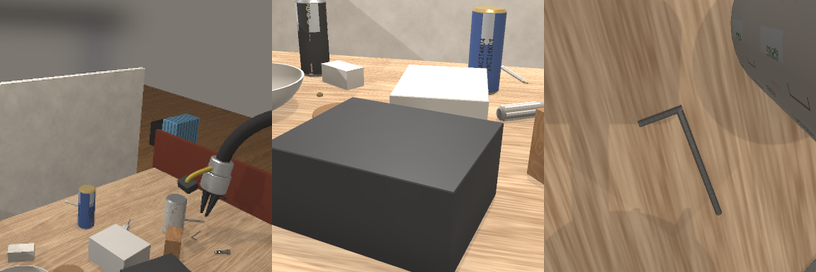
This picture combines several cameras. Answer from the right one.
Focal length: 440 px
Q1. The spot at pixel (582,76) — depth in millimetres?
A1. 185 millimeters

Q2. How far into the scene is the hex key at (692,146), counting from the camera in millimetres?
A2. 192 millimeters

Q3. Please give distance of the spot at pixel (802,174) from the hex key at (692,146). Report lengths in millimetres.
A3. 52 millimeters

